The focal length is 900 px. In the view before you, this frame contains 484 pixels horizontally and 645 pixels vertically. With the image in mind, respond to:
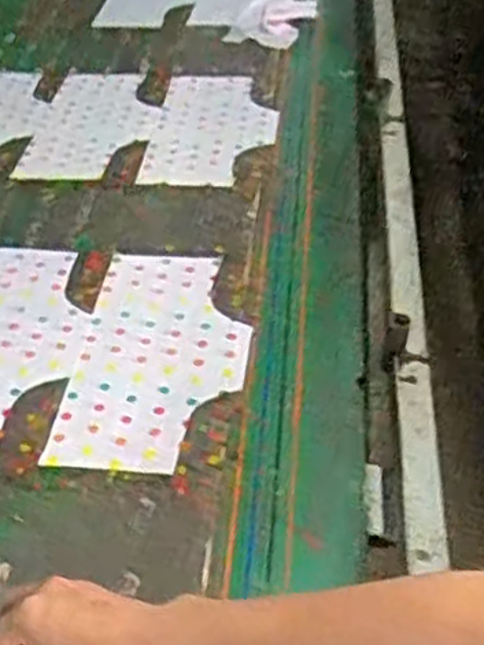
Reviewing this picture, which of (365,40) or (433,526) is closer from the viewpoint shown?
(433,526)

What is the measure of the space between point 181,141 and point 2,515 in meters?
0.641

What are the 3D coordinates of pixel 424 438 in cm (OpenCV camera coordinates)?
(16.6, 10.7, 82.5)

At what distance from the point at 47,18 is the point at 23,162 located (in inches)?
19.00

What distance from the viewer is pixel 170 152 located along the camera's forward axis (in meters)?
1.198

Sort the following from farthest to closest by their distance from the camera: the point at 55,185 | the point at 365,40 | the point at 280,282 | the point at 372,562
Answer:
the point at 365,40 > the point at 55,185 > the point at 280,282 > the point at 372,562

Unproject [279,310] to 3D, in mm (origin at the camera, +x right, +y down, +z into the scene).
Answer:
(37, -12, 923)

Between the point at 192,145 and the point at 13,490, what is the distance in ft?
1.984

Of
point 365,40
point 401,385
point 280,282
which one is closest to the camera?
point 401,385

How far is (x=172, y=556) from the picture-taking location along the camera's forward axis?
697 millimetres

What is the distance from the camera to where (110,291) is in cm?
95.6

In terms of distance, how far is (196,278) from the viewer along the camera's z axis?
97.5 centimetres

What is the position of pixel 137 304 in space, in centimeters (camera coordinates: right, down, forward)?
(-11.0, -1.9, 94.2)

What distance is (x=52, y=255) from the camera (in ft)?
3.339

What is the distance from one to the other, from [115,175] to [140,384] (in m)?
0.402

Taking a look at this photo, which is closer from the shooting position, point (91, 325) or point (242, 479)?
point (242, 479)

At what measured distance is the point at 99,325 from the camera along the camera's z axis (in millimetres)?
917

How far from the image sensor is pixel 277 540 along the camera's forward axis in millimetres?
719

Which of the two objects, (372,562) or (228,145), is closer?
(372,562)

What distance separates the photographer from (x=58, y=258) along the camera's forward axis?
101.0 cm

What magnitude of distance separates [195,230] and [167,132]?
0.246 metres

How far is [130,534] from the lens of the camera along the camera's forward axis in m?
0.712

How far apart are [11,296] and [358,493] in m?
0.433
